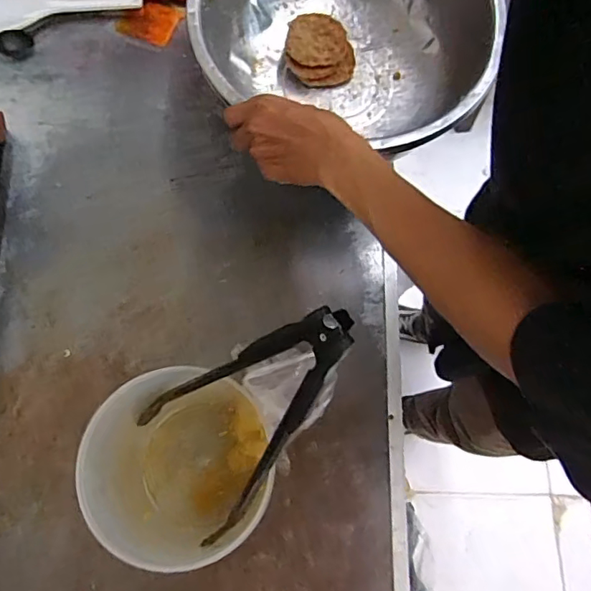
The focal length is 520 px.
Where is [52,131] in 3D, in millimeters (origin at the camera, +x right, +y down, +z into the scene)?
(-320, -216, 685)

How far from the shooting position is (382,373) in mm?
601

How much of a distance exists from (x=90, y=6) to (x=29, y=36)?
9.4 centimetres

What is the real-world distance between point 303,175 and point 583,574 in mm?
1421

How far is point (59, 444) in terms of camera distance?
58.4cm

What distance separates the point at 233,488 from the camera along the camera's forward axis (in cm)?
56.6

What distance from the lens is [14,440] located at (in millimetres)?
587

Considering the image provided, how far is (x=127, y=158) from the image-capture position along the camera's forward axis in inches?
26.65

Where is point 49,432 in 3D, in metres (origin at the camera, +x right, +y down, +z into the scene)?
(-0.278, 0.155, 0.589)

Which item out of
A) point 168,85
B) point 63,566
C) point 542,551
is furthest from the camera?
point 542,551

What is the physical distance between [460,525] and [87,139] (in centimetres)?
126.1

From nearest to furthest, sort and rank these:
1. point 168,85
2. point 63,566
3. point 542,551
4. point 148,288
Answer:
point 63,566 < point 148,288 < point 168,85 < point 542,551

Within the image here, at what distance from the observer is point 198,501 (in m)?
0.570

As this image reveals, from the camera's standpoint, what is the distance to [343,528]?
0.553m

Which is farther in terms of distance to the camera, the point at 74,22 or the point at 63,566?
the point at 74,22

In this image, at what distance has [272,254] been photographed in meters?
0.652

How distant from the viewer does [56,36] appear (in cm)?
71.8

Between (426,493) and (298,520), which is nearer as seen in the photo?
(298,520)

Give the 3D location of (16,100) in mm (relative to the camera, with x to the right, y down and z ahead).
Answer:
(-372, -261, 694)

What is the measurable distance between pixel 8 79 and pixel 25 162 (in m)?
0.128

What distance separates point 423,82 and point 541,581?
130.0 cm

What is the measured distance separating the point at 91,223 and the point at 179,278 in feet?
0.447

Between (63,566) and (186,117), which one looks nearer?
(63,566)
